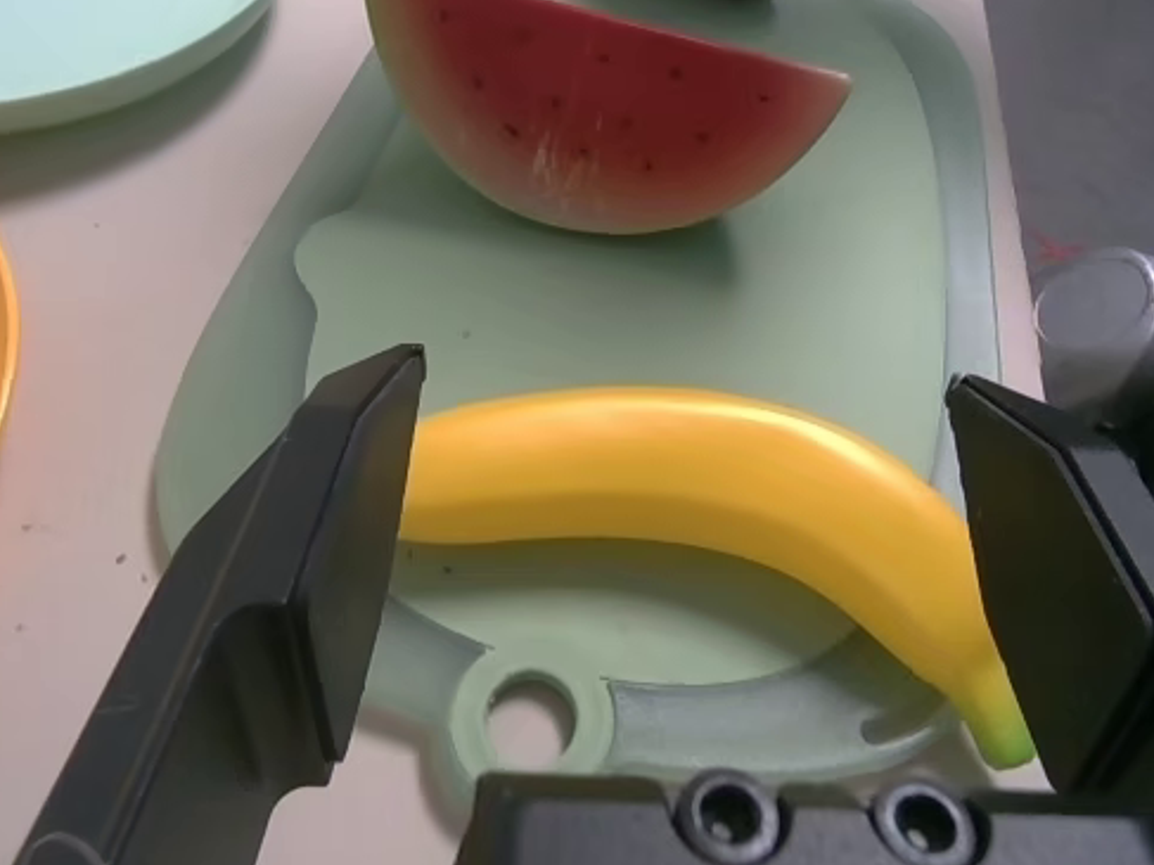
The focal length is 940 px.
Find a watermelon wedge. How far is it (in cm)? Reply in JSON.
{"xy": [591, 122], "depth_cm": 25.2}
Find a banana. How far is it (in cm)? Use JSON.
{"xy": [768, 484], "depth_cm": 20.1}
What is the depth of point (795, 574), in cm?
20.5
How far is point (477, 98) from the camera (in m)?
0.252
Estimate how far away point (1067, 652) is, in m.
0.092
